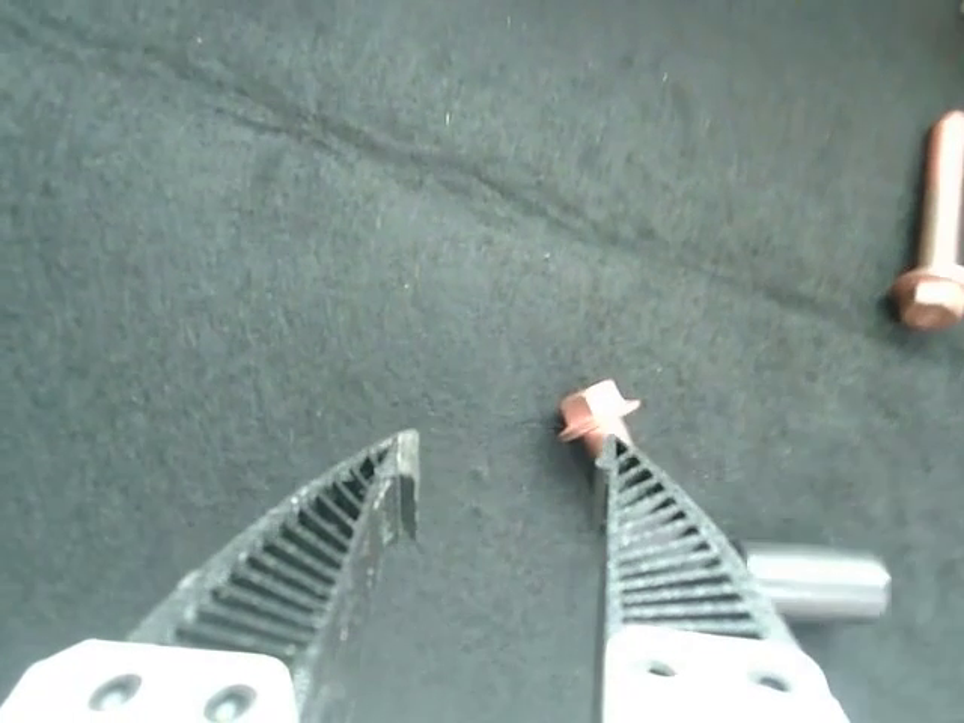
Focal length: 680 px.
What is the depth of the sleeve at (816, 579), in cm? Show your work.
Real size ≈ 1.7 cm
Endpoints: (814, 620), (818, 547)
Size in pixels = √((818 - 814)² + (620 - 547)²) = 73 px
Depth = focal length · real size / size in pixels = 680 · 1.7 / 73 = 15.8 cm
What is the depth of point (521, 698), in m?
0.154
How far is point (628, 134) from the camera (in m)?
0.206
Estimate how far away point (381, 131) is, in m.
0.194
